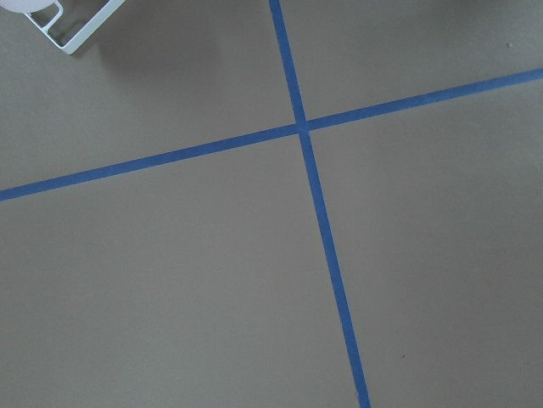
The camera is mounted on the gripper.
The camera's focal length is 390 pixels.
<question>Need depth of pixel (375, 348) from the camera.</question>
<answer>14.5 in</answer>
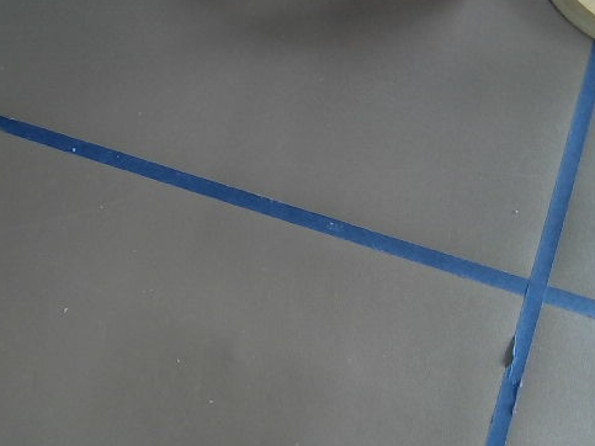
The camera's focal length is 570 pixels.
<question>Need depth of pixel (506, 322) from the camera.</question>
<answer>13.0 in</answer>
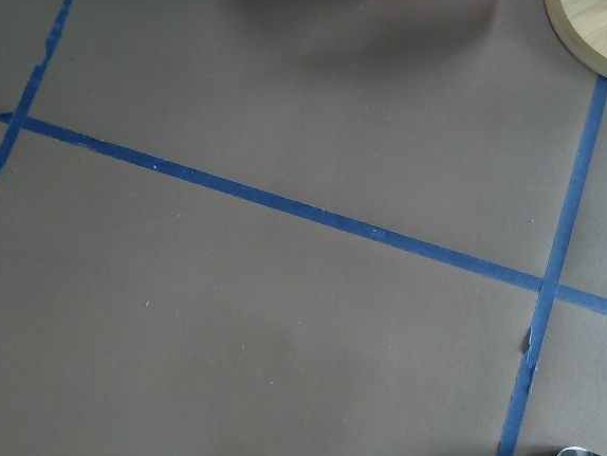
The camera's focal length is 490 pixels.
<question>Need depth of pixel (204, 146) from the camera.</question>
<answer>13.9 in</answer>
